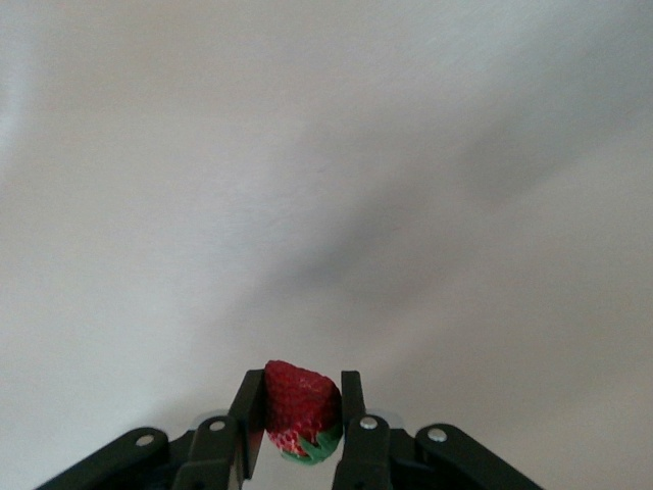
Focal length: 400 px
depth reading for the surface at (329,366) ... 0.35 m
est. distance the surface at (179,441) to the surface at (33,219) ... 0.34 m
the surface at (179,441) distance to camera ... 0.12 m
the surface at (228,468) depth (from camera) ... 0.09 m
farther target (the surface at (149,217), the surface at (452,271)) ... the surface at (149,217)
